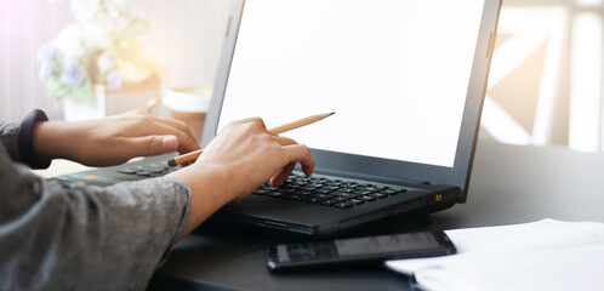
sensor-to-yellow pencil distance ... 0.90 metres.
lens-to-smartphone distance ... 0.70 metres.
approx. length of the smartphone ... 0.13 metres.
